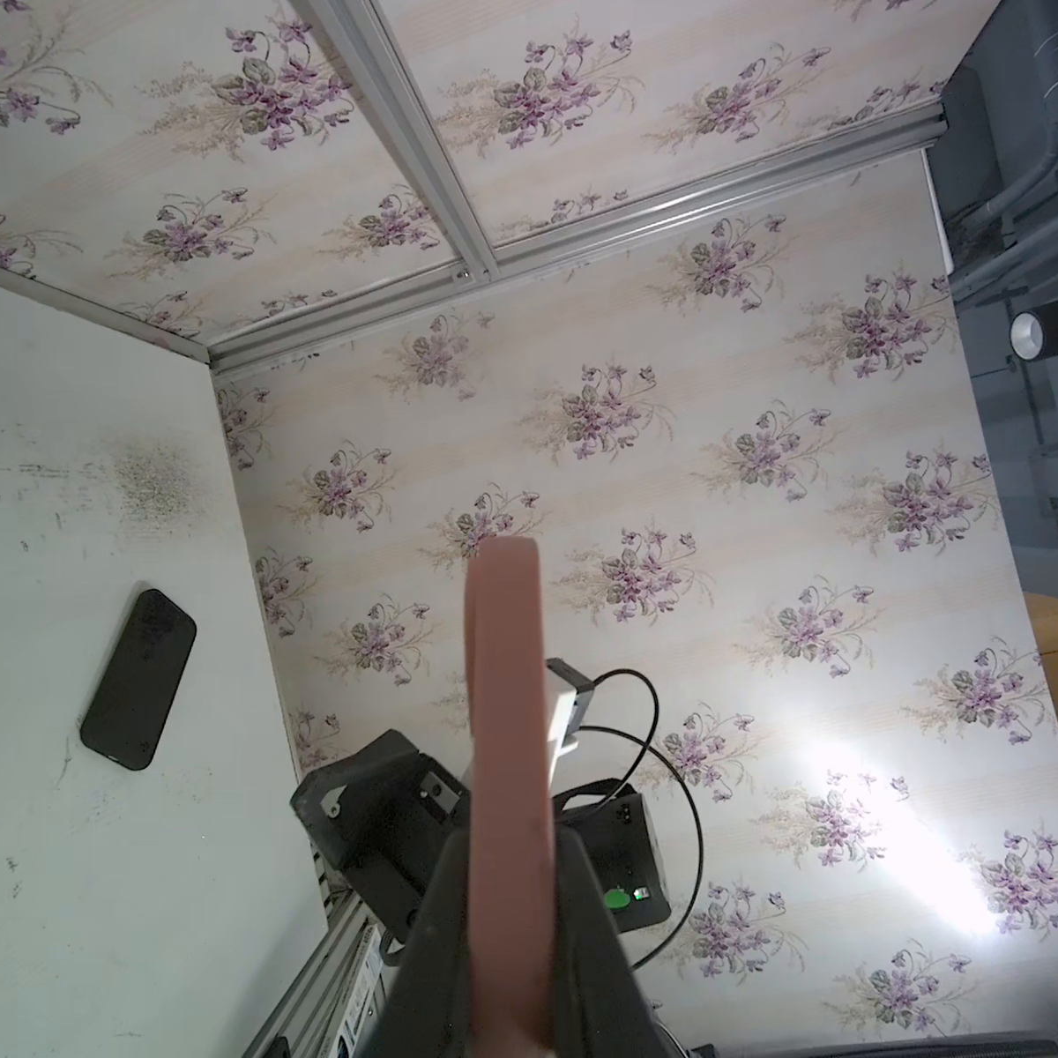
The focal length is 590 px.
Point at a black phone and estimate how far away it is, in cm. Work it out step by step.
Position in the image: (122, 725)
Endpoints: (108, 664), (175, 693)
Size in the image = √((175 - 108)² + (693 - 664)²) = 73 px
Real size ≈ 6.8 cm
Distance from the camera = focal length · real size / size in the image = 590 · 6.8 / 73 = 55.0 cm
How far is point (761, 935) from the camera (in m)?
0.78
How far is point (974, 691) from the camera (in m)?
0.74
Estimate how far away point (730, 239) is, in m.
0.77
